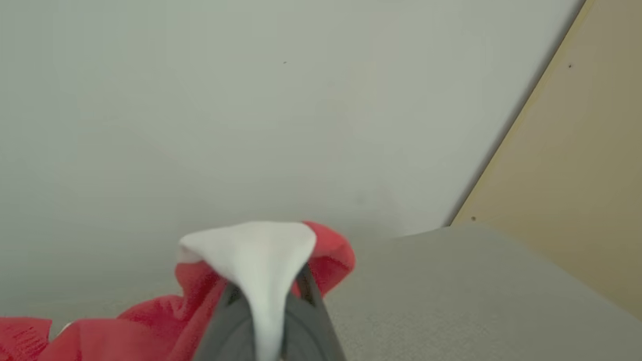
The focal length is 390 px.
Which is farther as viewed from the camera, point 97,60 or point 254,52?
point 254,52

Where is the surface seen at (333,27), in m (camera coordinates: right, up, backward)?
(0.012, 0.185, -0.489)

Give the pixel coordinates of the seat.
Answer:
(479, 349)

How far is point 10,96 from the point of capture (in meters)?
0.33

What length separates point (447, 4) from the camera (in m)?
0.57

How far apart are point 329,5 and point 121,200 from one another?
0.34 meters

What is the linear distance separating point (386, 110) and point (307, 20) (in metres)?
0.21

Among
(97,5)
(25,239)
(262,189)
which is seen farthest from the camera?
(262,189)

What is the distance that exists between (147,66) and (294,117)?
0.20 metres

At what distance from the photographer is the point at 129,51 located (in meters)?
0.37

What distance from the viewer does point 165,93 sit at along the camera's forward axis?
41.1 centimetres

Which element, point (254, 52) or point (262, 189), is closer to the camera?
point (254, 52)

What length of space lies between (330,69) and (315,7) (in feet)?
0.26

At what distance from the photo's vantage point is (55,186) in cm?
39.2

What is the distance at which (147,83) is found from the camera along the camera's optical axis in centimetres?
39.6

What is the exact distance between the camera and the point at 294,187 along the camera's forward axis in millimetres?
590

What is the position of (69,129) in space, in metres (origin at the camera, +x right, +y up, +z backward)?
(-0.262, 0.055, -0.374)

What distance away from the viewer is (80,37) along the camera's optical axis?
34.2 centimetres
